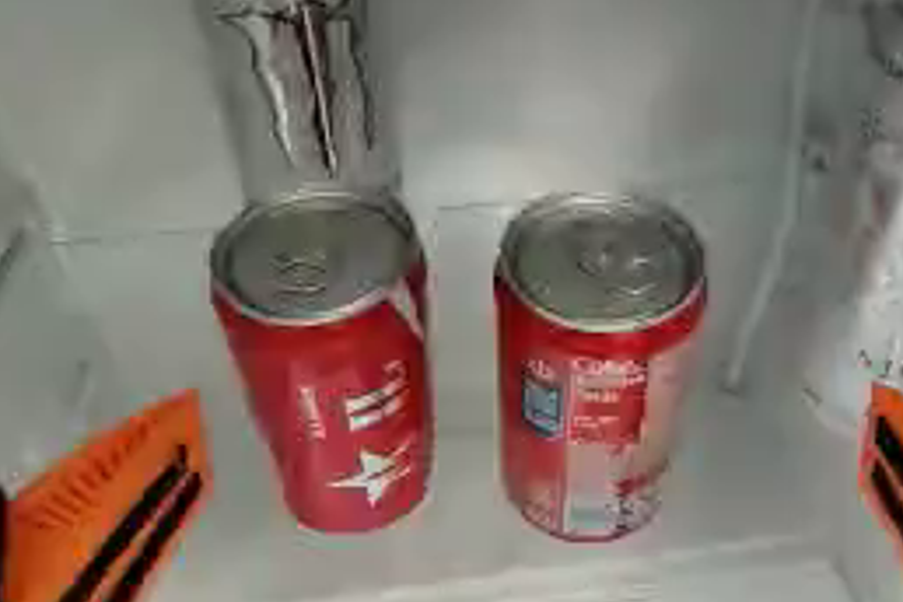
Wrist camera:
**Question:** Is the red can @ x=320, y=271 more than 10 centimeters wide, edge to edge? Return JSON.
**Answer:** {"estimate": false}

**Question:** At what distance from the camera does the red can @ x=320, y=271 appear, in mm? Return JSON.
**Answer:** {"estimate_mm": 216}

